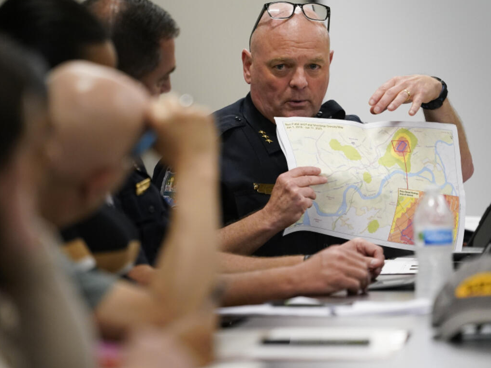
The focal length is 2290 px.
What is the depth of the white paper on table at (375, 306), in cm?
389.1
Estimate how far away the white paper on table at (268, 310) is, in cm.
391.5
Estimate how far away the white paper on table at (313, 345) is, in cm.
331.1
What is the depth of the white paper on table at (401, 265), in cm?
426.4
